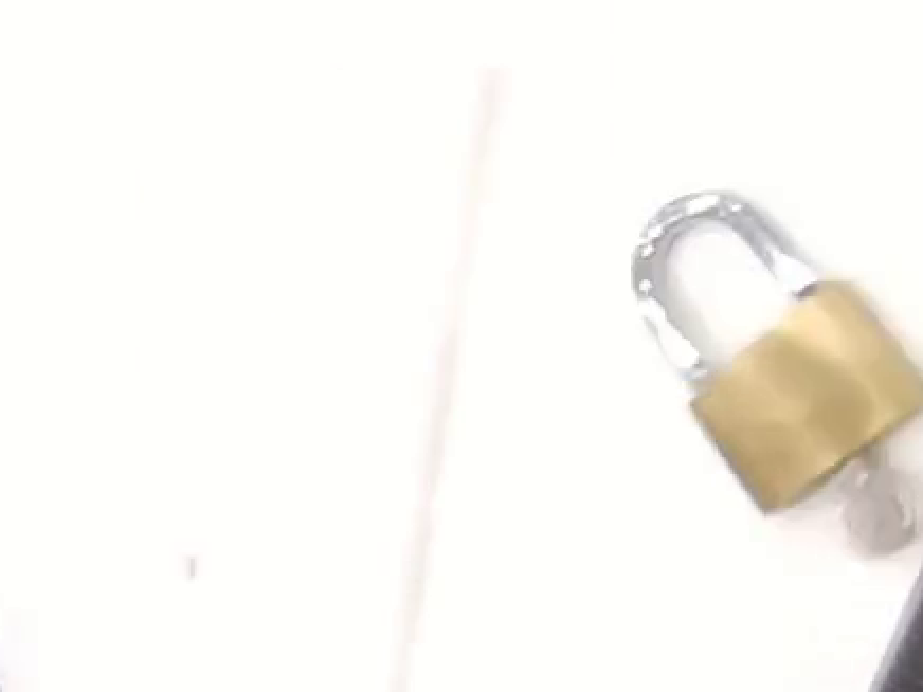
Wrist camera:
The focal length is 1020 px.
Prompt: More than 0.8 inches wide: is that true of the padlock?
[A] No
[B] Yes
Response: [B]

